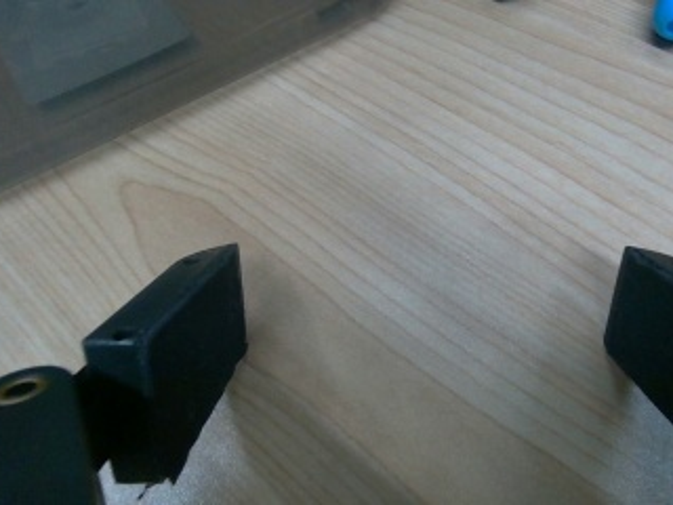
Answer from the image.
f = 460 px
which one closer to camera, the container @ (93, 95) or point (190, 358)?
point (190, 358)
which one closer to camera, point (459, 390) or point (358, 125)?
point (459, 390)
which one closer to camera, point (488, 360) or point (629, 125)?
point (488, 360)
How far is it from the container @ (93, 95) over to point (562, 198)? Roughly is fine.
approx. 134 millimeters
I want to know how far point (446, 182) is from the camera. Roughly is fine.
approx. 119 millimeters
